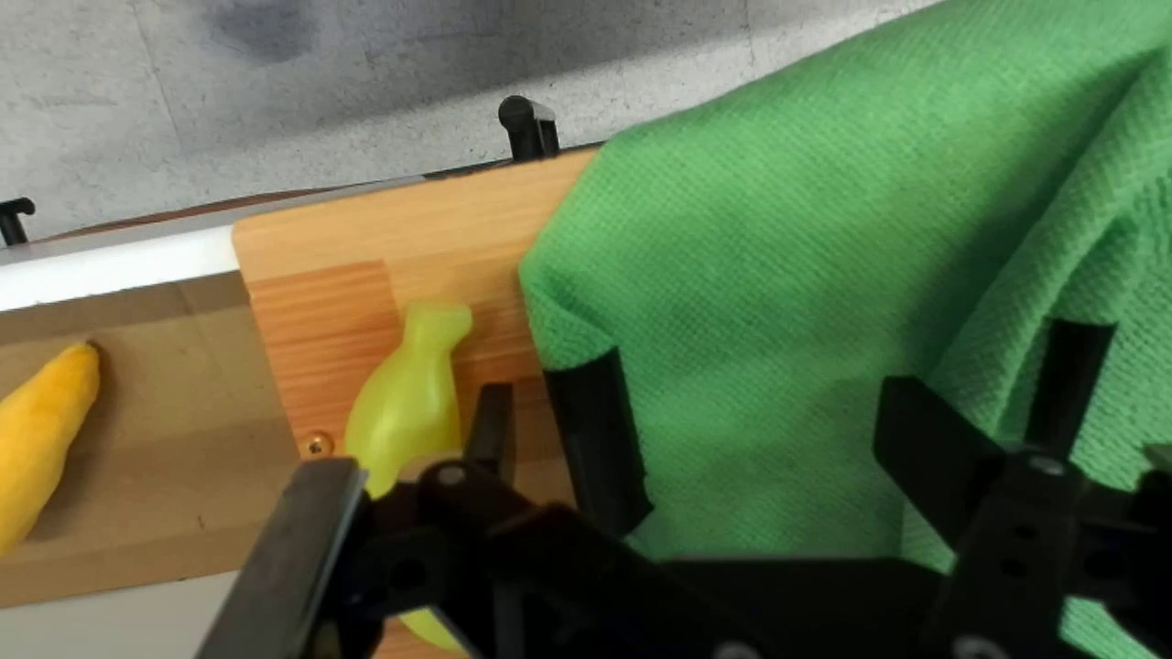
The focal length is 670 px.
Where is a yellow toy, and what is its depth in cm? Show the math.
Position in the image: (413, 394)
Opposite edges: (357, 397), (457, 405)
Apparent size = sqrt((457 - 357)^2 + (405 - 397)^2) = 100 px
True size: about 2.4 cm
Distance from the camera = focal length * true size / apparent size = 670 * 2.4 / 100 = 16.1 cm
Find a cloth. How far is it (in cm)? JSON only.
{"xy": [778, 255], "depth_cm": 16.3}
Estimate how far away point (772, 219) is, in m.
0.161
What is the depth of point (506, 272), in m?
0.171
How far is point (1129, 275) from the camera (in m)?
0.135
